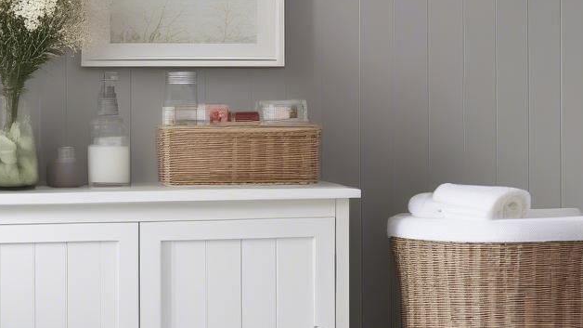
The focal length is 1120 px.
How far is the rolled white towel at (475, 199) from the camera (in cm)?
238.1
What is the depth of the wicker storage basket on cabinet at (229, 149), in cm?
249.8
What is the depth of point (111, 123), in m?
2.625
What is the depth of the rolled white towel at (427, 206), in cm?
249.4
